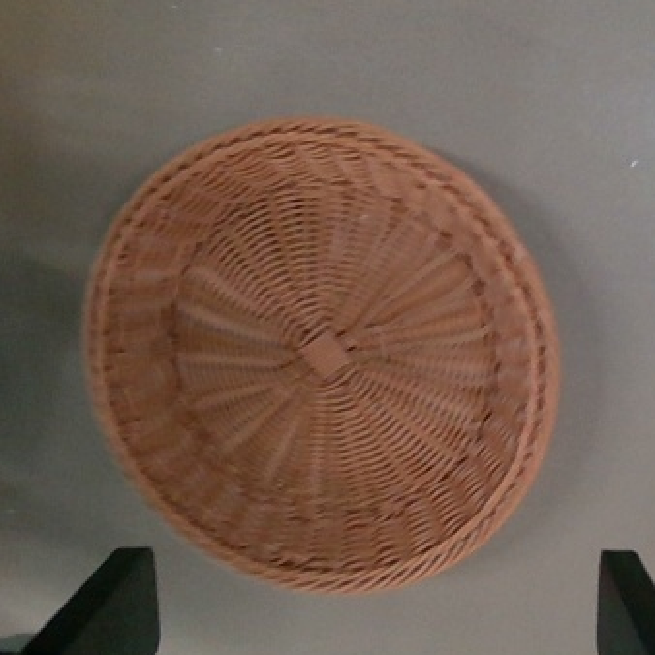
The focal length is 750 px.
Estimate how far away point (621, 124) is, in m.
0.447
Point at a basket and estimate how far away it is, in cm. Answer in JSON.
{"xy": [324, 347], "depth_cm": 48.3}
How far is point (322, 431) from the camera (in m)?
0.499
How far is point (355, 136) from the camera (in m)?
0.415
